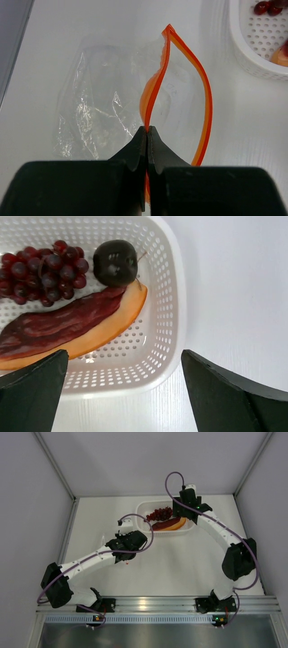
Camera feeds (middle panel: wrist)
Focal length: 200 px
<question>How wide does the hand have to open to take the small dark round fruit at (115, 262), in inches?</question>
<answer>About 2.4 in.</answer>
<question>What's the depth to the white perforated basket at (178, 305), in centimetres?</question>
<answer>Maybe 24.2 cm.</answer>
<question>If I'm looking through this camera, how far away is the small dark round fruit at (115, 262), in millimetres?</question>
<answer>It's about 263 mm away.</answer>
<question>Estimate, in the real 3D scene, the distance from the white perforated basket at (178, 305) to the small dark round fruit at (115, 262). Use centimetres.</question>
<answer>I'd say 10.3 cm.</answer>
